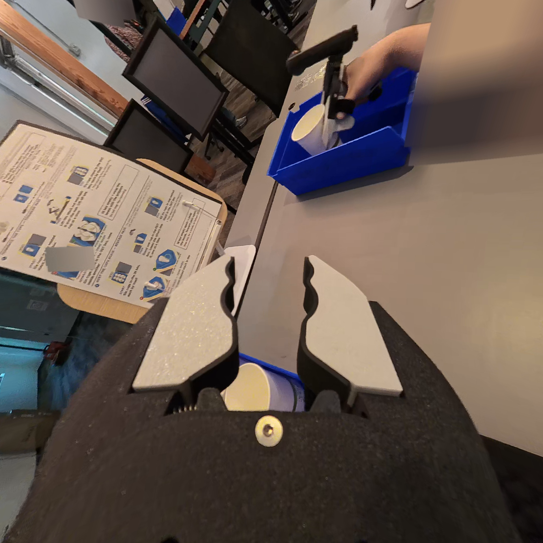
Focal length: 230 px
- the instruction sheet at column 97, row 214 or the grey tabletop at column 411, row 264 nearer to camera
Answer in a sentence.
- The grey tabletop is closer.
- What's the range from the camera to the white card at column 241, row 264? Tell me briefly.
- Roughly 65.5 cm.
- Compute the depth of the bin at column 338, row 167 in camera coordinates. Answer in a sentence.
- It's 47.2 cm away.
